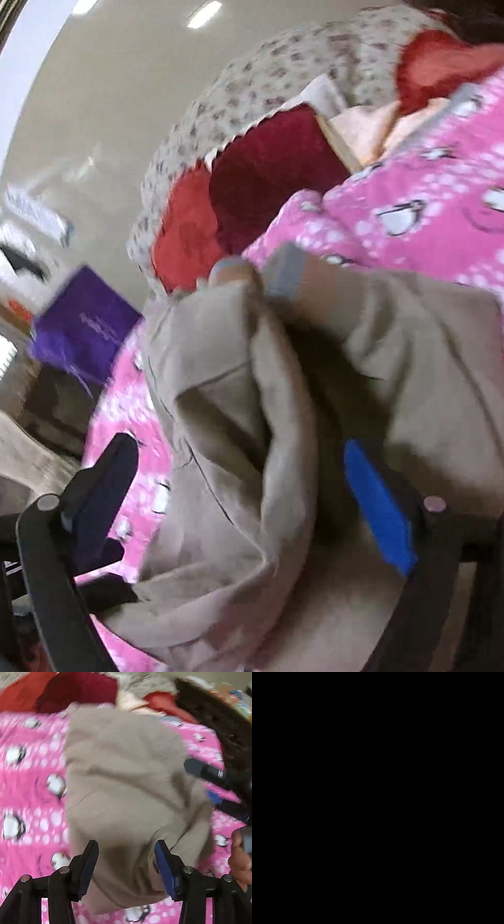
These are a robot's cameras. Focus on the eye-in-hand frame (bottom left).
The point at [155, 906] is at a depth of 6.4 inches.
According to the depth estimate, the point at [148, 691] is 27.2 inches from the camera.
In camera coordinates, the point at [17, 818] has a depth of 7.3 inches.
